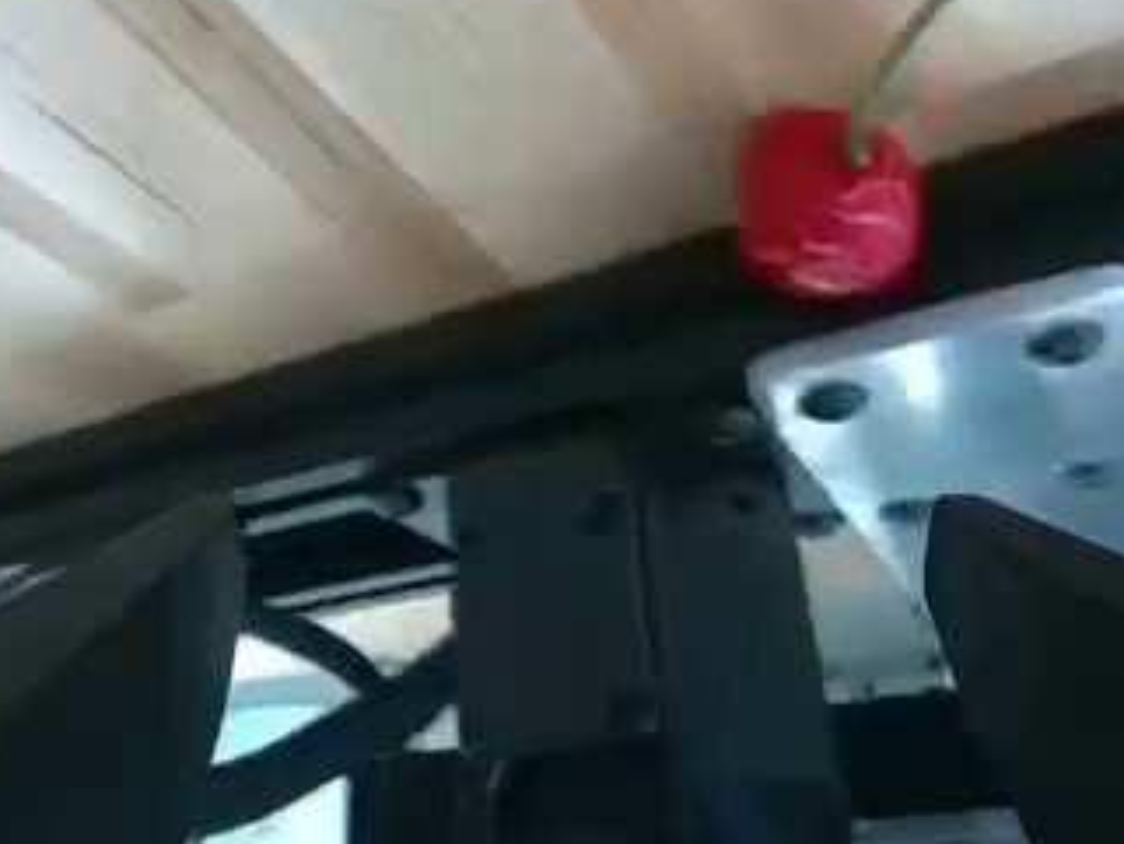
### the red cherry at (831, 211) how wide
About 2.1 cm.

### What is the distance between the camera and the red cherry at (831, 211)?
About 13.6 cm.

